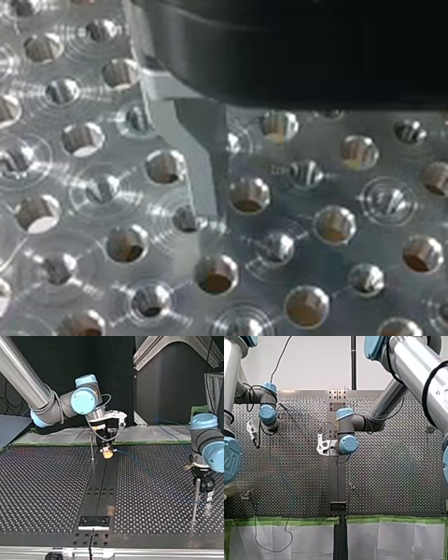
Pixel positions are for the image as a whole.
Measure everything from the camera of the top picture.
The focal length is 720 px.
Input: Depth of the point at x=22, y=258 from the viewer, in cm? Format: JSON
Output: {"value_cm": 15.5}
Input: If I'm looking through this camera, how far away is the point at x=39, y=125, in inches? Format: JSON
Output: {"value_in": 6.7}
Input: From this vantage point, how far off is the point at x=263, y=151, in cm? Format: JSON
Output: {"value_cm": 16.8}
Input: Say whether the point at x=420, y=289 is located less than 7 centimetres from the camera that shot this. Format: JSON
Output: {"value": false}
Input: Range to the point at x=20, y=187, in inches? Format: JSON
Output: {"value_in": 6.4}
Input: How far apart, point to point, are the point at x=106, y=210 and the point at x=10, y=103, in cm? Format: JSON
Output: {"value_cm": 3.6}
